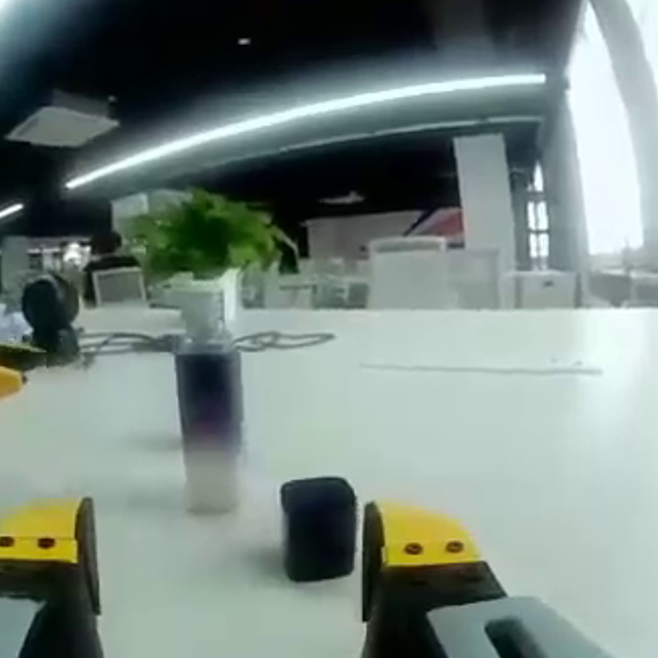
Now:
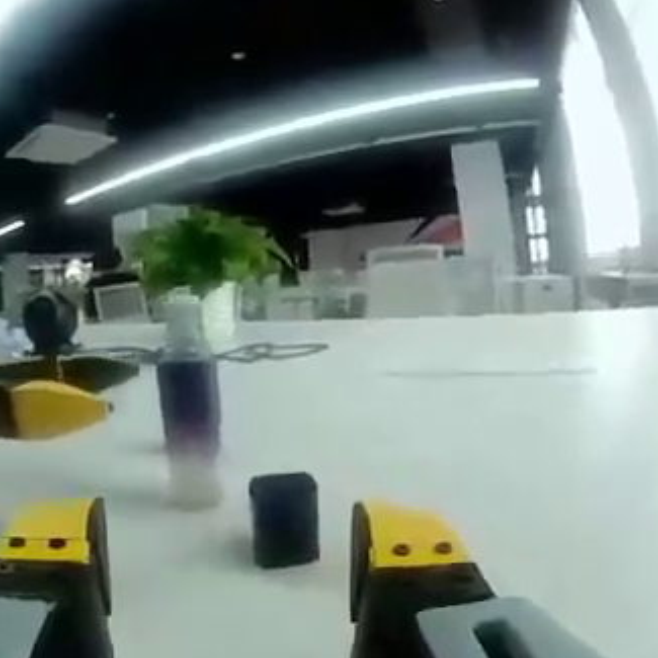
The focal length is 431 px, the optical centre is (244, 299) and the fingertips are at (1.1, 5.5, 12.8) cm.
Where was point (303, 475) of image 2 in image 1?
[336, 480]
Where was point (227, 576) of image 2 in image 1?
[246, 582]
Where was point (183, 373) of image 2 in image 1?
[205, 367]
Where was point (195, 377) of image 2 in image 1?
[218, 371]
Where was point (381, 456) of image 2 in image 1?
[388, 453]
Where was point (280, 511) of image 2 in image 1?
[316, 520]
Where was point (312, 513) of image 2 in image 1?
[349, 521]
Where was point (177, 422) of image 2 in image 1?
[196, 419]
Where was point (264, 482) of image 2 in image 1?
[294, 488]
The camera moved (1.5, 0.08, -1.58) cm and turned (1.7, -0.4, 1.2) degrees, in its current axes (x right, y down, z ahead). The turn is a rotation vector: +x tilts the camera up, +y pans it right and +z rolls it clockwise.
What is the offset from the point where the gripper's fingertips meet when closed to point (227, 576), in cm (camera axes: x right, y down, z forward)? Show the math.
Match in image 1: (246, 582)
Lens distortion: too large to triangulate
Depth by eye ~ 15.7 cm
Right of the camera ~ -0.7 cm
Down from the camera ~ 11.8 cm
Offset = (right, down, depth) - fingertips = (-0.7, 11.8, 15.7) - (1.1, 5.5, 12.8) = (-1.8, 6.3, 2.9) cm
Would closing now pinch that exact spot? no
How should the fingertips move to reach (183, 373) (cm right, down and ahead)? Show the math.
Match in image 1: (205, 367)
Lens distortion: small
With the camera's turn undone = (205, 367) rotated by (-1.7, 0.4, -1.2) degrees = (209, 381)
Shift in x = 209 - 183 = 26 px
Pixels from centre = 209 - 244 = -35 px
Depth = (focal length * move right - pixels from centre * move ahead) / shift = (431 * 1.5 - (-35) * (-1.58)) / 26 = (646.5 - 55.3) / 26 = 591.2 / 26 = 22.7 cm
Right of the camera = (x - centre x) * depth / focal length = (183 - 244) * 22.7 / 431 = -3.2 cm
Down from the camera = (y - centre y) * depth / focal length = (373 - 299) * 22.7 / 431 = 3.9 cm
Offset = (right, down, depth) - fingertips = (-3.2, 3.9, 22.7) - (1.1, 5.5, 12.8) = (-4.3, -1.6, 9.9) cm
Would closing now pinch that exact spot? no
